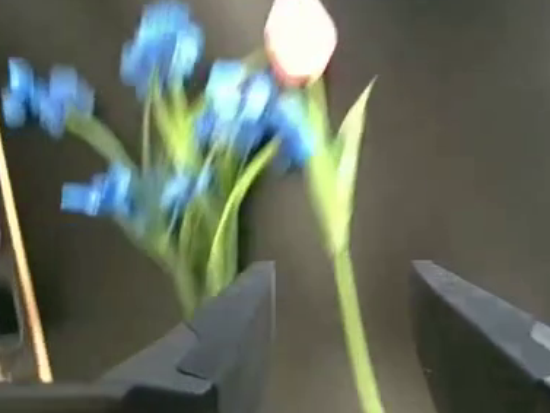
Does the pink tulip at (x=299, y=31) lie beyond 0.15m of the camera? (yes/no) yes
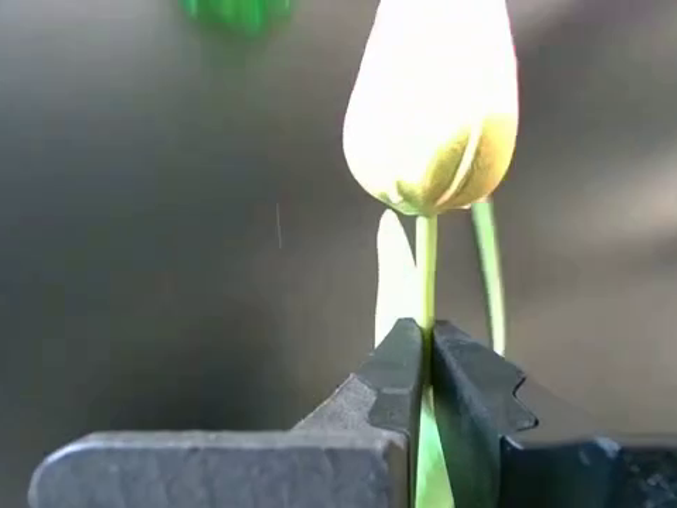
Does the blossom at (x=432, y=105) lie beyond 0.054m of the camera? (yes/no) yes
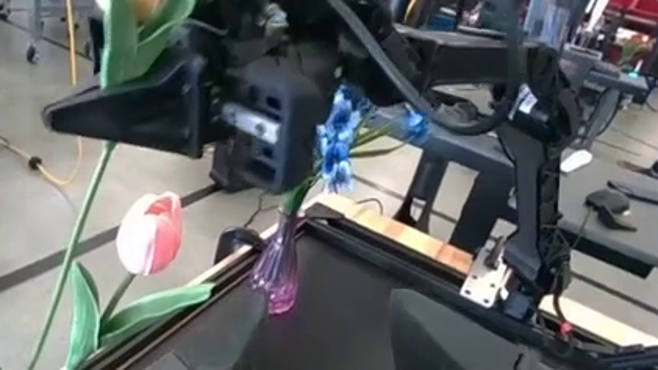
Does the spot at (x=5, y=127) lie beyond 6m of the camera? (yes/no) no
